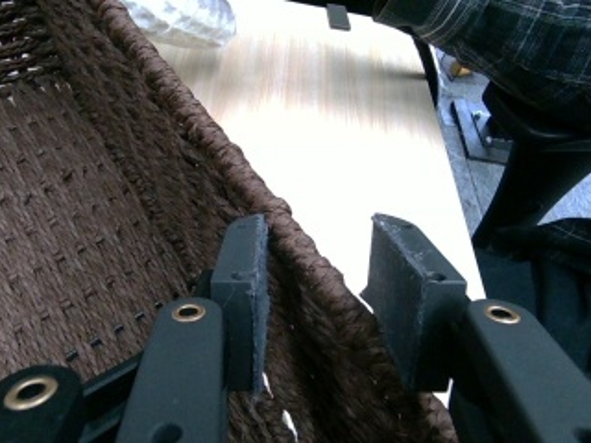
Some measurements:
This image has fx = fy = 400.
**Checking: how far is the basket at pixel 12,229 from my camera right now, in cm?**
Roughly 21.5 cm from the viewpoint.

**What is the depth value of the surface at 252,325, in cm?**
Looks like 7.6 cm.

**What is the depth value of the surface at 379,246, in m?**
I'd say 0.097 m.

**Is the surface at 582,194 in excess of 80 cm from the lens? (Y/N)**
Y.

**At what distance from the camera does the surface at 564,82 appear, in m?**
Looks like 0.310 m.

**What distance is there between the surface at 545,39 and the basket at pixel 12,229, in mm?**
374 mm

